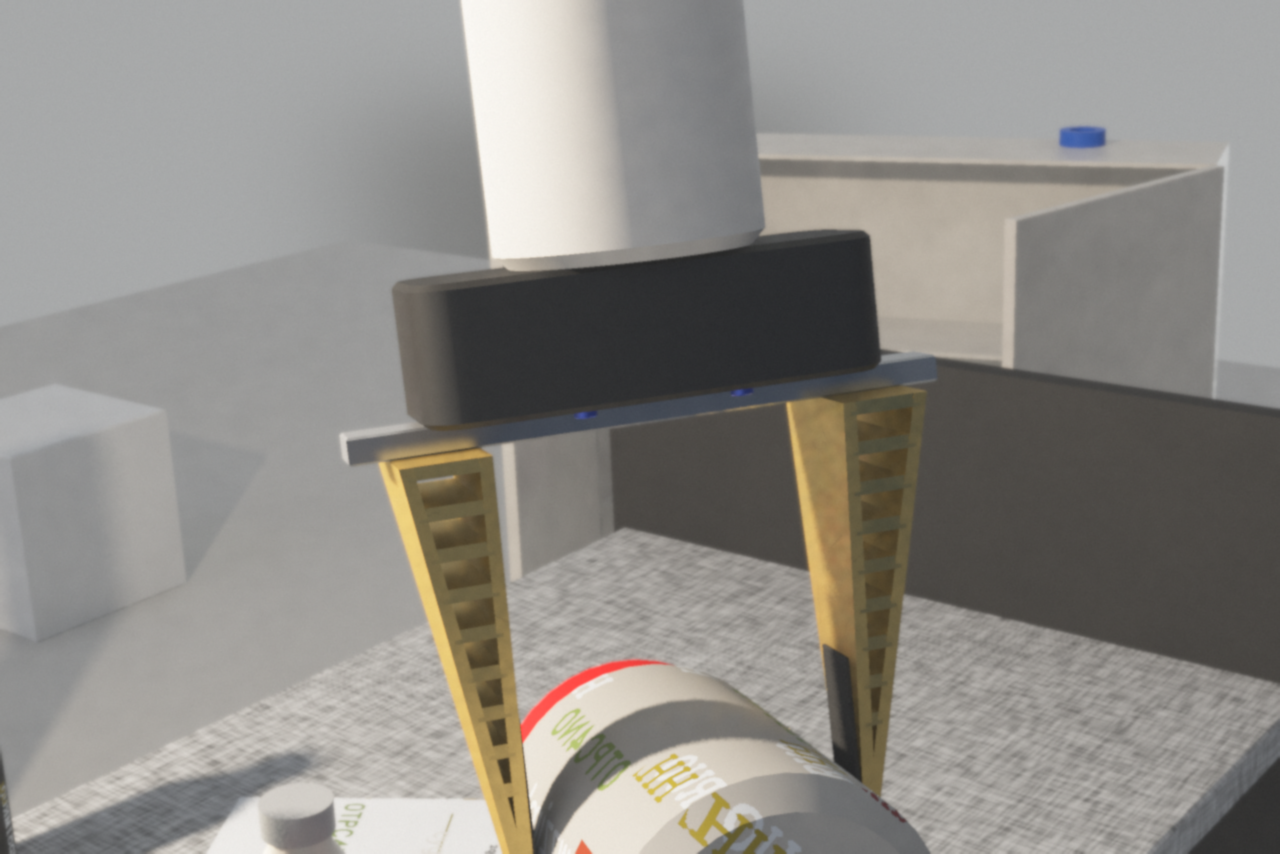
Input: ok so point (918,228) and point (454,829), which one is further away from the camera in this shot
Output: point (918,228)
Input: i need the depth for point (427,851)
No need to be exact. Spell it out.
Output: one hundred seven centimetres
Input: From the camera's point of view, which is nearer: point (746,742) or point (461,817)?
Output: point (746,742)
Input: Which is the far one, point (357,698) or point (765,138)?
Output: point (765,138)
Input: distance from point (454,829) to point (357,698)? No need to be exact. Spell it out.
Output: twenty centimetres
